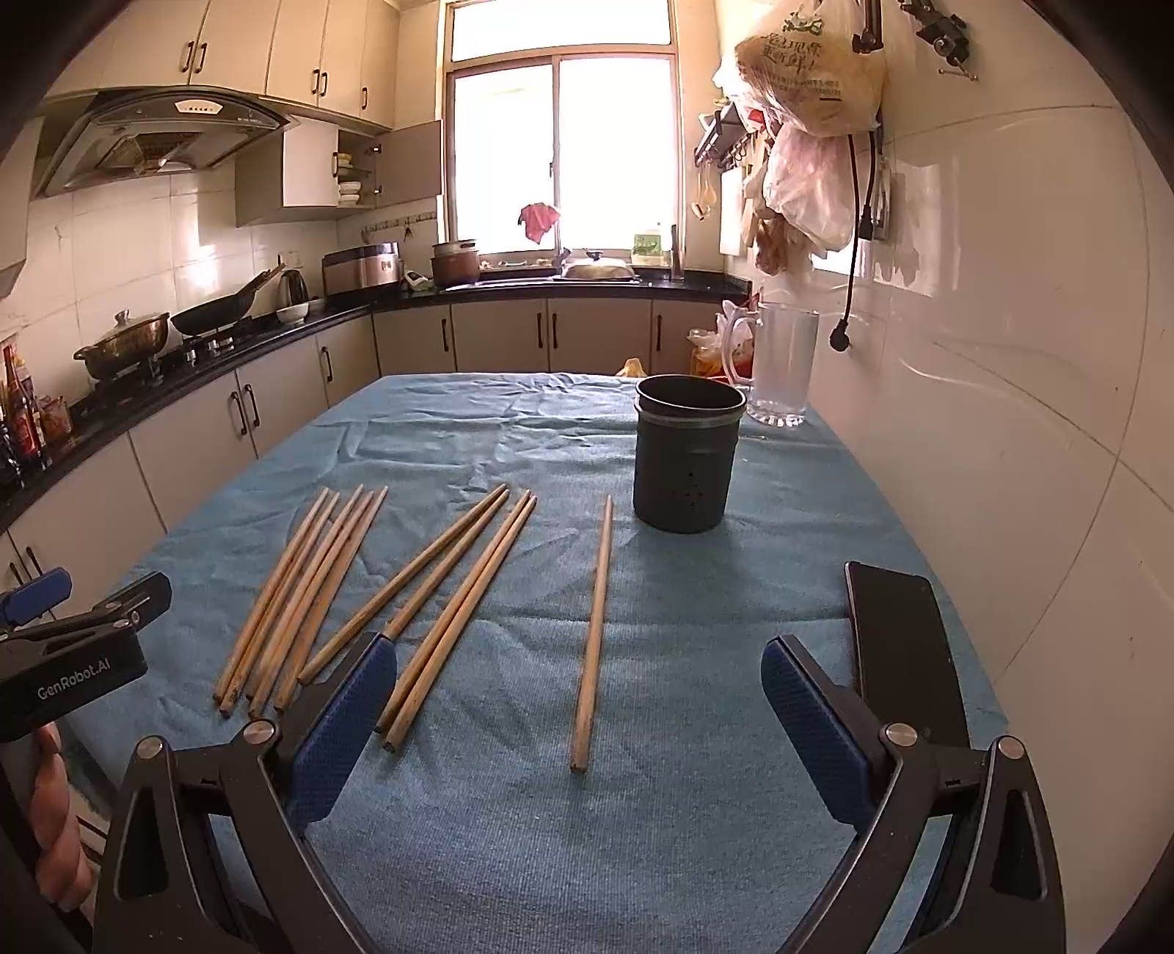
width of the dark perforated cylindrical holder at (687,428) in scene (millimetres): 70
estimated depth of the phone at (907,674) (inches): 7.6
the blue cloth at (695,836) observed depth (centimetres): 14.6
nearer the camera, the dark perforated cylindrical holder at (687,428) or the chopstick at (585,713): chopstick
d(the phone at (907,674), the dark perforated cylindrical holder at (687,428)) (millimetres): 209
